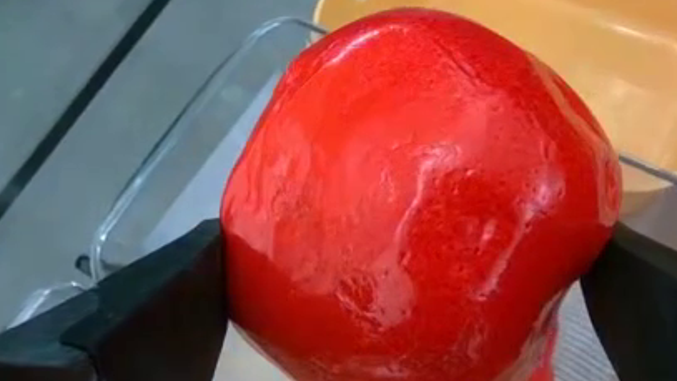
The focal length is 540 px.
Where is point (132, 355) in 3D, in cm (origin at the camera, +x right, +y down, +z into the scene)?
(-2.6, 2.0, 6.9)

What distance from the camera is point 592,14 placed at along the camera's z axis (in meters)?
0.318

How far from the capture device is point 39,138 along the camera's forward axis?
65.87 inches

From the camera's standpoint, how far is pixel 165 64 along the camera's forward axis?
63.76 inches

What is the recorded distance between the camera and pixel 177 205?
0.277 metres

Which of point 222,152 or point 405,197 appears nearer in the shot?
point 405,197

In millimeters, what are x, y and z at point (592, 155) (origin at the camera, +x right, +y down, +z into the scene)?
(42, -6, 88)

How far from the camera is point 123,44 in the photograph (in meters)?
1.712

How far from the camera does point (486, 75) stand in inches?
3.36

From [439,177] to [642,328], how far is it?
0.041 metres

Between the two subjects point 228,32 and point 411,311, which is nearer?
point 411,311

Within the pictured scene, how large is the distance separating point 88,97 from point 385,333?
5.902 ft

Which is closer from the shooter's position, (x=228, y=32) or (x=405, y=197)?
(x=405, y=197)

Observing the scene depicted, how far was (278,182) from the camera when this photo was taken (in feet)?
0.302

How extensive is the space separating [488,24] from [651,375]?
0.298 meters

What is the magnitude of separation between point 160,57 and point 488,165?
1.702 metres

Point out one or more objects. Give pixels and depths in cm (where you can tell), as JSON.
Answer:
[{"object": "red tomato", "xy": [420, 215], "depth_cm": 8.2}, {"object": "clear basket", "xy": [162, 173]}]

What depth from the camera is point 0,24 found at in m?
1.962
